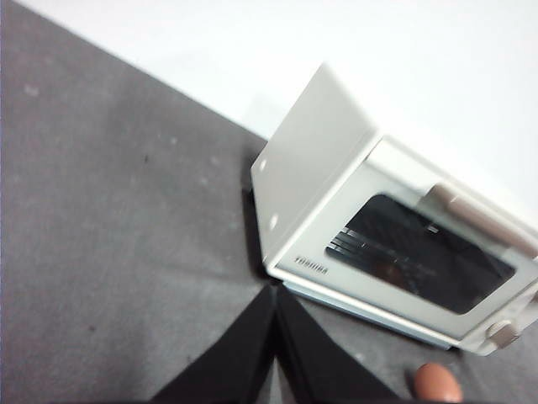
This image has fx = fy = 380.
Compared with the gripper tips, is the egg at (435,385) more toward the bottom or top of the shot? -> bottom
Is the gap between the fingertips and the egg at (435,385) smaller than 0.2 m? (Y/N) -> N
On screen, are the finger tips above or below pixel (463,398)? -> above
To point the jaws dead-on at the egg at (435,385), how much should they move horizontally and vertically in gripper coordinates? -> right: 0.168 m, then down: 0.250 m
